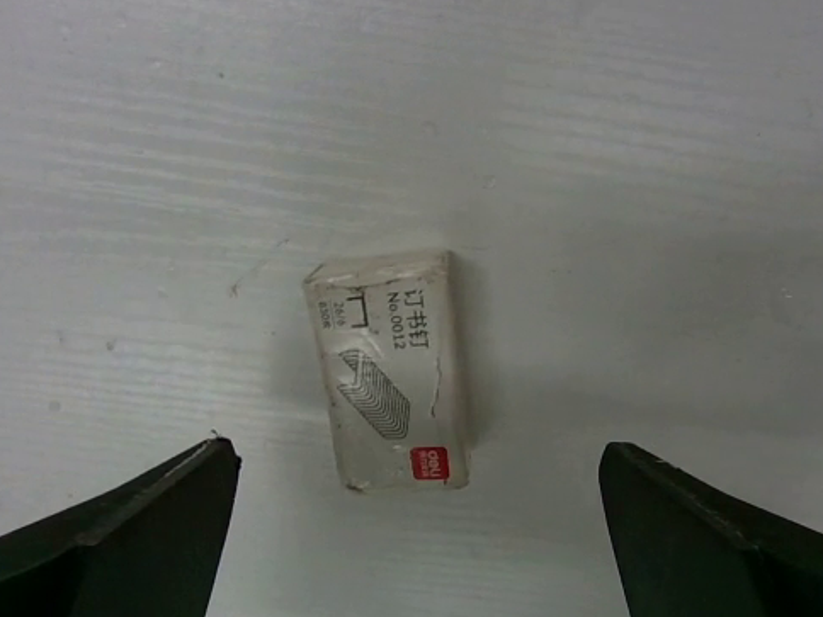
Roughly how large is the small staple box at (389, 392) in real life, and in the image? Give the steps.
Real size ≈ 5.3 cm
Edge pixels: (375, 256), (399, 488)
Size in the image = √((399 − 375)² + (488 − 256)²) = 233 px
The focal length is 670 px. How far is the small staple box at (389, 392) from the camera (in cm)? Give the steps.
Distance = focal length × real size ÷ size in the image = 670 × 5.3 ÷ 233 = 15.2 cm
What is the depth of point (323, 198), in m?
0.15
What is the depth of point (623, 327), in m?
0.15
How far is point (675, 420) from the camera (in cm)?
16.2
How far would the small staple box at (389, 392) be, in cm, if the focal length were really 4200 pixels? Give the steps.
Distance = focal length × real size ÷ size in the image = 4200 × 5.3 ÷ 233 = 95.5 cm
